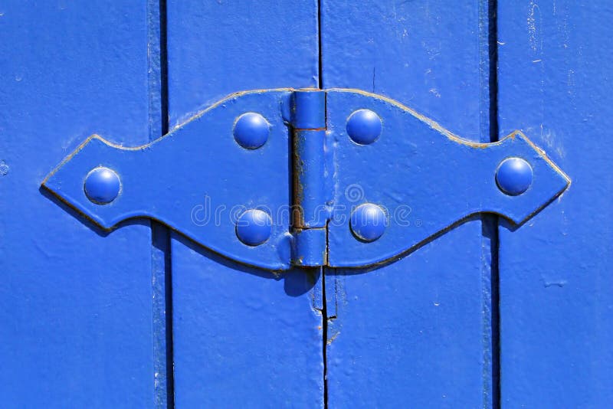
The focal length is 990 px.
> What's the camera depth reading for the hinge screw @ 102,185?
Looks like 39.2 centimeters.
> Estimate, in the real 3D scene, the distance from the metal hinge plate @ 307,177 to the hinge barrel @ 309,177.
Looks like 0.1 centimeters.
> What distance is the spot at 211,325 from the camera at?
40.2 centimeters, roughly.
> Next, the distance between the hinge screw @ 102,185 and the round rivet head @ 513,176.
About 16.5 centimeters apart.
> How far is the round rivet head @ 513,176 from me, looking through this camera?
The round rivet head @ 513,176 sits about 40.2 centimeters away.
> Can you tell how far the hinge barrel @ 309,177 is from the camera?
Estimated at 38.9 centimeters.
> Camera-to-metal hinge plate @ 307,177 range?
It's 38.9 centimeters away.
